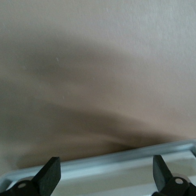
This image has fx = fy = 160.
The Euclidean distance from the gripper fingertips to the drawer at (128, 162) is 1.8 in.
